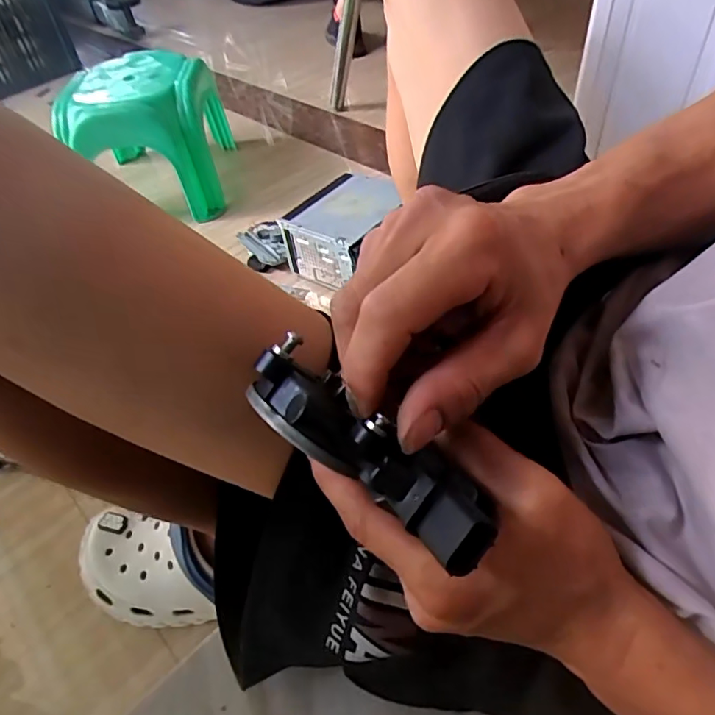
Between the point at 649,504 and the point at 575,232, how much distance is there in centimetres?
13.2

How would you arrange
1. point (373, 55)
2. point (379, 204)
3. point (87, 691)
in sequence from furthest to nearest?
1. point (373, 55)
2. point (379, 204)
3. point (87, 691)

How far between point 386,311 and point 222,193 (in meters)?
0.92

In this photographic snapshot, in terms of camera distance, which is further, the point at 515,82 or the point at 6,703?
the point at 6,703

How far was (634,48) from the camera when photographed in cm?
59.4

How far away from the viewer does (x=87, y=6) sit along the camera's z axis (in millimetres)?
1483

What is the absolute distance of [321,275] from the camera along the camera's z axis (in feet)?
2.70

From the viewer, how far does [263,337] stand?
0.26 meters

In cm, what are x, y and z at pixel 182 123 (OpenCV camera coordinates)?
(-29.6, -39.5, 90.9)

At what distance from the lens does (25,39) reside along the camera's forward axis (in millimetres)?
1276

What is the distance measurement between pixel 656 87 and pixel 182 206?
30.67 inches

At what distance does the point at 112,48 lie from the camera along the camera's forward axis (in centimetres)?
159.4

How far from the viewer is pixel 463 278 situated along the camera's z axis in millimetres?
187

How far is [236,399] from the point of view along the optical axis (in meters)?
0.25

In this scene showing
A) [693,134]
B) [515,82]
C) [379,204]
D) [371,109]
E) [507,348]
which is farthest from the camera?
[371,109]

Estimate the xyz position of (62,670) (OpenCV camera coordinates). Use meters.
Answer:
(-0.283, 0.301, 0.517)

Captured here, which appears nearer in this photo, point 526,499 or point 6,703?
point 526,499

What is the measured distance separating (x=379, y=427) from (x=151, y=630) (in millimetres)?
452

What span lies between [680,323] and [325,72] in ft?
4.68

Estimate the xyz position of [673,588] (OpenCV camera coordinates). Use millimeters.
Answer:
(133, 98, 227)

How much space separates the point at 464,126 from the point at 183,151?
24.55 inches

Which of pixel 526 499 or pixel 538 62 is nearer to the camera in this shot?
pixel 526 499

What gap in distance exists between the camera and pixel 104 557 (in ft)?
1.70
